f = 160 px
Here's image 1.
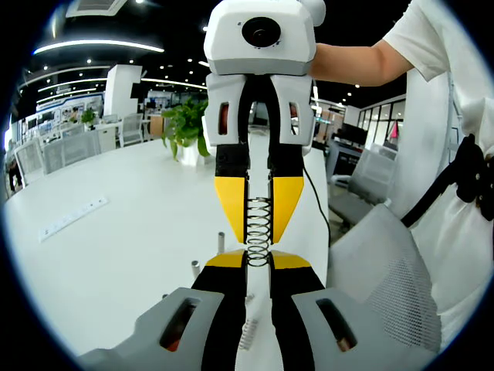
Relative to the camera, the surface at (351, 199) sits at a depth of 1320 mm.
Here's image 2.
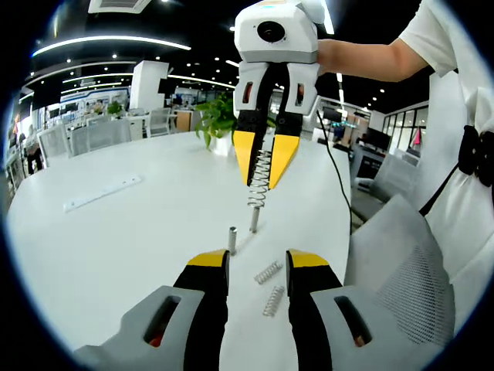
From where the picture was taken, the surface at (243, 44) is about 110 mm away.
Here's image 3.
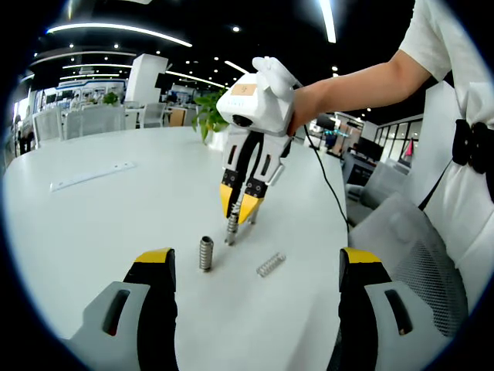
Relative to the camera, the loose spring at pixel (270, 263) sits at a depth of 219 mm.
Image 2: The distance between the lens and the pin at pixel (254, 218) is 306 mm.
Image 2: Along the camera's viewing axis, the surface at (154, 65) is 3738 mm out.
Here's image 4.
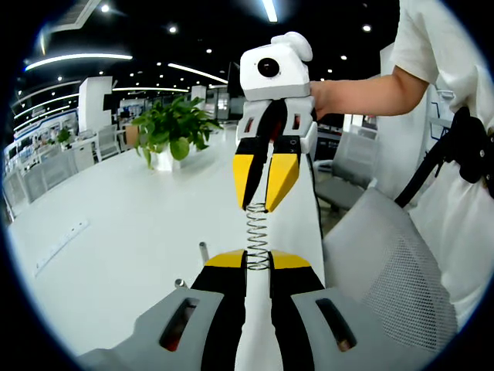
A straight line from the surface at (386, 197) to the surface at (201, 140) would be 641 mm long.
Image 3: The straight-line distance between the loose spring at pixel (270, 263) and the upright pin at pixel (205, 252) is 103 mm.
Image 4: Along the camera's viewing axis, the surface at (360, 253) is 214 mm out.
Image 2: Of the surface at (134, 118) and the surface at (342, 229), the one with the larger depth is the surface at (134, 118).
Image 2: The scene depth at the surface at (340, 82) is 4486 mm.
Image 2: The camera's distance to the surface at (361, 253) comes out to 265 mm.
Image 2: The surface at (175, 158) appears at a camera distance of 625 mm.
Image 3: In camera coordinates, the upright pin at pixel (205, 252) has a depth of 167 mm.
